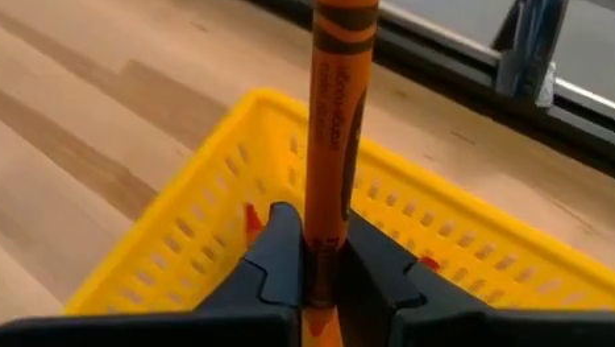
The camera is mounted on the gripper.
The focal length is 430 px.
<question>Along the viewing direction, how far away is the point at (327, 54) in cm? Tell me briefly.</question>
<answer>Depth: 6.0 cm.</answer>
<question>how far the point at (377, 60) from the point at (470, 139)
Measure in cm. Answer in a sentence.</question>
<answer>I'd say 6.4 cm.</answer>
<question>Could you tell me how far apart the point at (350, 333) and the point at (152, 185) really are in cm? Answer in a sentence.</question>
<answer>They're about 14.9 cm apart.</answer>
<question>the depth at the point at (152, 185) in cm? Tell me briefly.</question>
<answer>20.3 cm, roughly.</answer>
<question>Checking: how far is the point at (377, 60) from my camera right now in cm? Answer in a sentence.</question>
<answer>The camera is 23.2 cm from the point at (377, 60).</answer>
<question>Find the distance between the point at (281, 56) and the camera. Measure in cm. Tell me briefly.</question>
<answer>About 23.7 cm.</answer>
<question>Which is further off, the point at (8, 131) or the point at (350, 333)? Answer in a sentence.</question>
<answer>The point at (8, 131) is farther.</answer>
